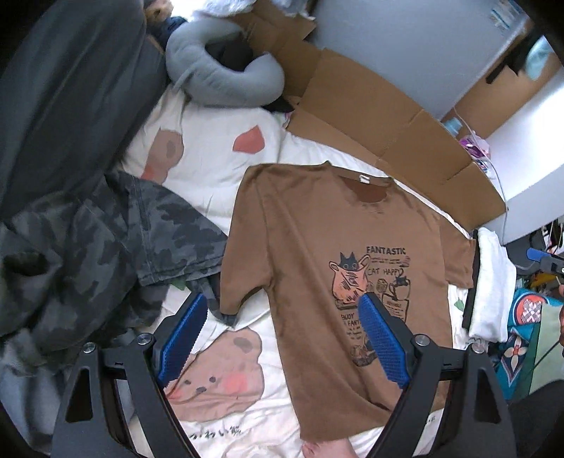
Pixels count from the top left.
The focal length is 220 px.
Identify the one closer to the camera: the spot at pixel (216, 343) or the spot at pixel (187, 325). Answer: The spot at pixel (187, 325).
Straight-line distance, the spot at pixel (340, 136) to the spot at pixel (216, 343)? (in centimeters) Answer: ~59.1 centimeters.
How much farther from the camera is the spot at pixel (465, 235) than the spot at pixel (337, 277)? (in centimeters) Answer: ~14.1 centimeters.
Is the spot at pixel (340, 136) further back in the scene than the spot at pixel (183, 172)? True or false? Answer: True.
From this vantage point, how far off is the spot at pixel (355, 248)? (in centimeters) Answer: ~43.0 centimeters.
